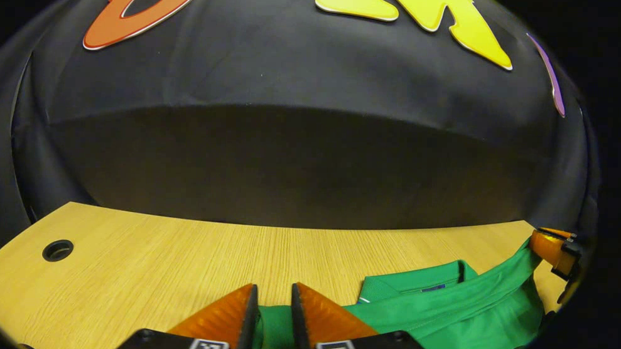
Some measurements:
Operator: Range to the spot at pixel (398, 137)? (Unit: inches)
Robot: 7.3
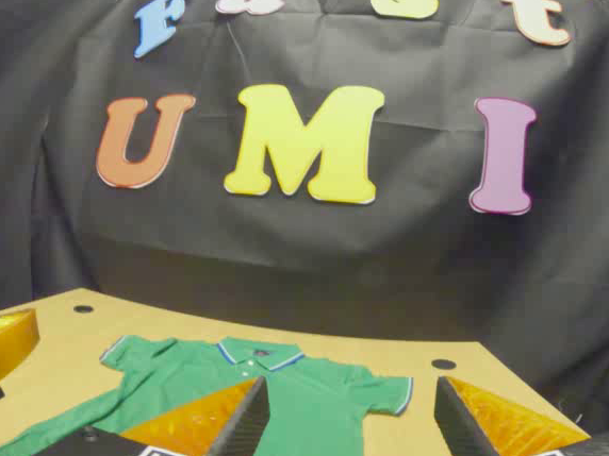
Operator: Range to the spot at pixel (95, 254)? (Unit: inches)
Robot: 33.5
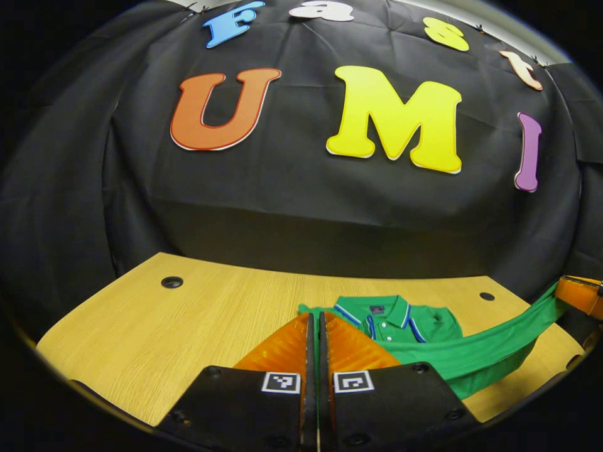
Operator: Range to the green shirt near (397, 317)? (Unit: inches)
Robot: 12.1
